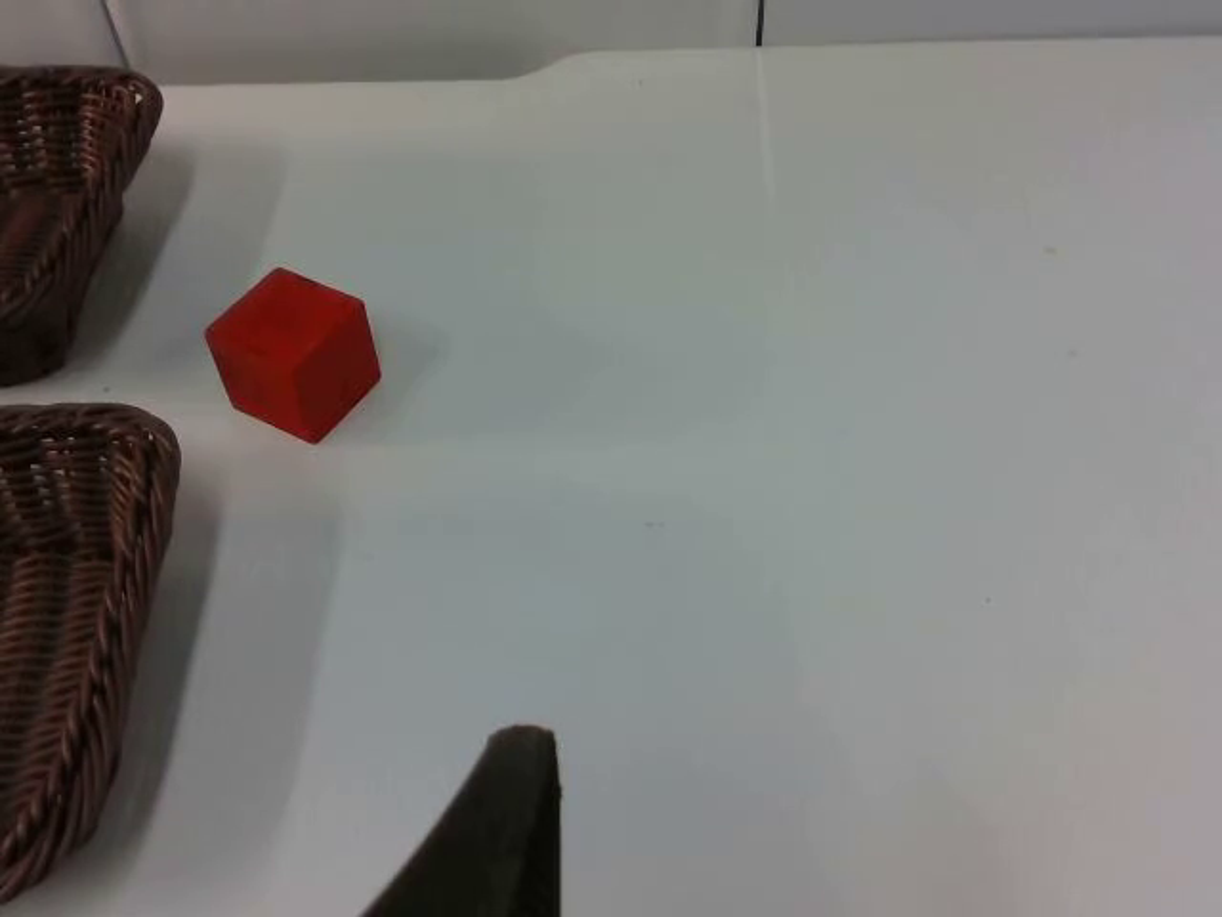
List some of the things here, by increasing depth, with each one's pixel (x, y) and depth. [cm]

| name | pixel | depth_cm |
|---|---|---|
| brown wicker basket | [86, 491] | 46.2 |
| red cube | [294, 354] | 49.5 |
| brown wicker basket | [73, 140] | 61.5 |

